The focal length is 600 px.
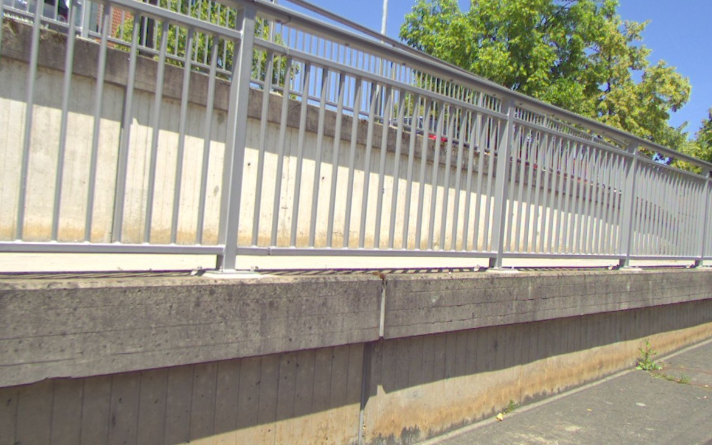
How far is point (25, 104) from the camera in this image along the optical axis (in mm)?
5366

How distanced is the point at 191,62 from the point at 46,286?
1.17 m

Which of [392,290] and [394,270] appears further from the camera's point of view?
[394,270]

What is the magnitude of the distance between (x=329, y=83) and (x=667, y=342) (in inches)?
212

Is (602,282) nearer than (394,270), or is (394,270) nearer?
(394,270)

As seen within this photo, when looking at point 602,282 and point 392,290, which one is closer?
point 392,290

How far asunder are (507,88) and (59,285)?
3.47 metres

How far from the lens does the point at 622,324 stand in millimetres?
6064

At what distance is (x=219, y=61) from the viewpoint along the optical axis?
2.77m

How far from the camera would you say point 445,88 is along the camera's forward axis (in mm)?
3795

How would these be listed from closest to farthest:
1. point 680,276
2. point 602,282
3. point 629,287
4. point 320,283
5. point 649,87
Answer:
point 320,283 → point 602,282 → point 629,287 → point 680,276 → point 649,87

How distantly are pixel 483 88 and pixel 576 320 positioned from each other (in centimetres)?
218

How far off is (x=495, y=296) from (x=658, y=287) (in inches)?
120

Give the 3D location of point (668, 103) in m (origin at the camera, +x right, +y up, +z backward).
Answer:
(13.21, 4.88, -27.48)

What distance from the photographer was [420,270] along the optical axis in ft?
12.7

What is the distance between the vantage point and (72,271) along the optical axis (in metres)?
2.51

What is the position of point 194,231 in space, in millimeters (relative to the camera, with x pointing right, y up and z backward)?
(-1832, -99, -6664)

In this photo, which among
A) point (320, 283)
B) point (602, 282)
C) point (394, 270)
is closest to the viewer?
point (320, 283)

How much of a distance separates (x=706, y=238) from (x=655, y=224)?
1745mm

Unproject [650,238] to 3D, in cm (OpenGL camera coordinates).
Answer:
(312, -17, -683)

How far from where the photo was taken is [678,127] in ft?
92.2

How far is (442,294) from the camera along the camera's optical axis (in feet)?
12.4

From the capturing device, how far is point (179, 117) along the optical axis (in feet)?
21.4
